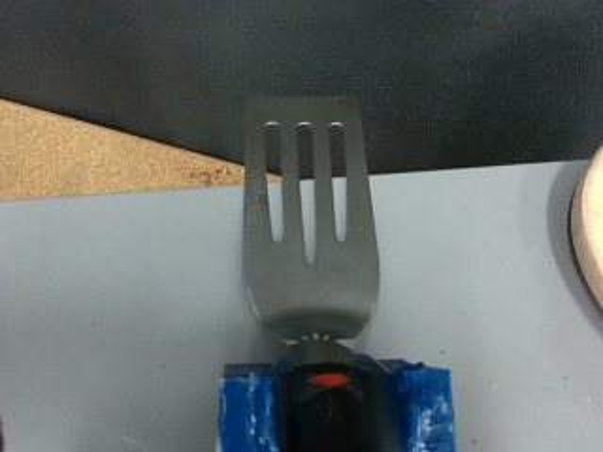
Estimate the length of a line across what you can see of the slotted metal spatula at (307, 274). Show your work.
Real size ≈ 4.1 cm
Endpoints: (243, 277), (377, 272)
Size in the image = √((377 − 243)² + (277 − 272)²) = 134 px
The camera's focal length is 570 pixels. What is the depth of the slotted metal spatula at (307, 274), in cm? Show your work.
Depth = focal length × real size / size in the image = 570 × 4.1 / 134 = 17.4 cm
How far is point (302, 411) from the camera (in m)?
0.126
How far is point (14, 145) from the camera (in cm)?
47.0
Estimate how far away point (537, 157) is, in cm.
41.1
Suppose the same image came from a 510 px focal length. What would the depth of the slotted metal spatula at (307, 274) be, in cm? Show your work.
Depth = focal length × real size / size in the image = 510 × 4.1 / 134 = 15.6 cm
